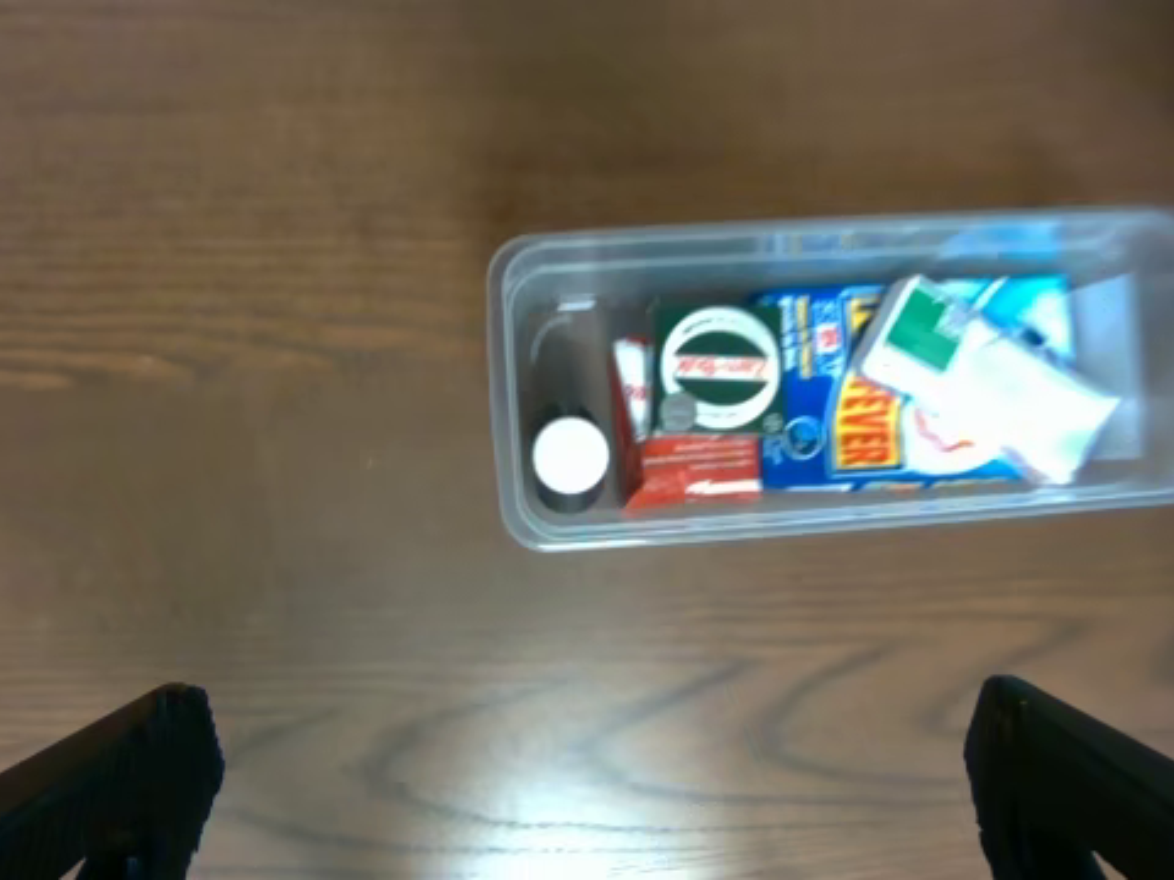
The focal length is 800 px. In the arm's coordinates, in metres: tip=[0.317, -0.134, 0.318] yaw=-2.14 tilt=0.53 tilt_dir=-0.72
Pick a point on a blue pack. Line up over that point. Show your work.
Blue pack: pixel (864, 441)
Spot straight below the gripper: (516, 543)
Gap right in the picture ~ 0.176 m
Gap up in the picture ~ 0.055 m
Picture right, in the arm's axes = (cos(yaw), sin(yaw)) = (cos(-2.14), sin(-2.14)) = (-0.539, -0.842)
Picture up, in the arm's axes = (-sin(yaw), cos(yaw)) = (0.842, -0.539)
Move = gap right * picture right + gap up * picture up = 0.176 * (-0.539, -0.842) + 0.055 * (0.842, -0.539) = (-0.049, -0.178) m
Goal = tip + move = (0.317, -0.134) + (-0.049, -0.178) = (0.268, -0.312) m
Length of the move = sqrt((-0.049)**2 + (-0.178)**2) = 0.185 m
Lined up to begin with (within 0.02 m)? 0.185 >= 0.02, so no
